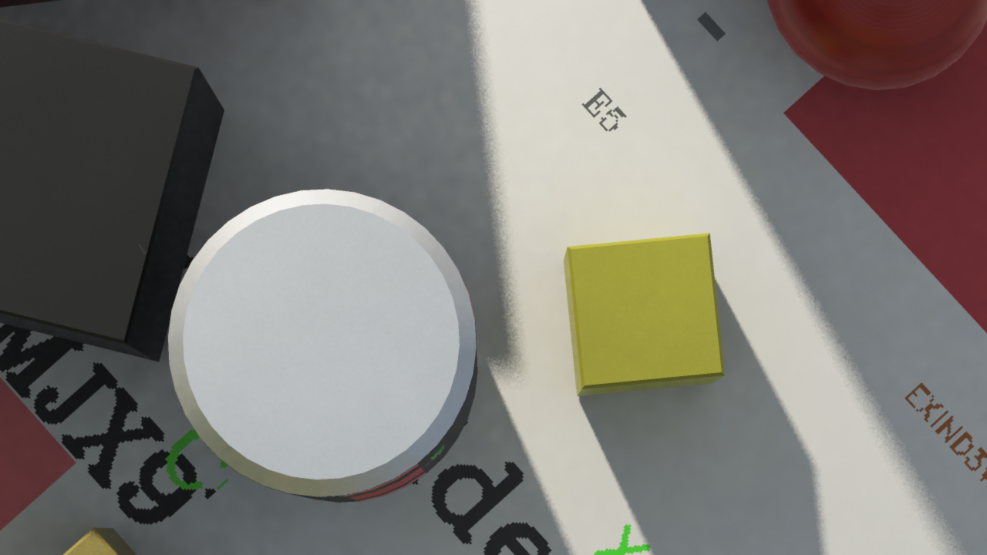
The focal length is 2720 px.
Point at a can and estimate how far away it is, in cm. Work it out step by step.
Pixel: (325, 346)
Edge pixels: (322, 190), (322, 499)
Size in the image = 499 - 190 = 309 px
Actual size ≈ 7.4 cm
Depth = focal length * actual size / size in the image = 2720 * 7.4 / 309 = 65.1 cm
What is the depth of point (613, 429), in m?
0.756
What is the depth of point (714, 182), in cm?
76.2
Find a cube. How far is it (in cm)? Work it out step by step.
Pixel: (643, 314)
Edge pixels: (636, 239), (651, 388)
Size in the image = sqrt((651 - 636)^2 + (388 - 239)^2) = 150 px
Actual size ≈ 4.0 cm
Depth = focal length * actual size / size in the image = 2720 * 4.0 / 150 = 72.5 cm
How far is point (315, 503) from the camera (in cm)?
75.3
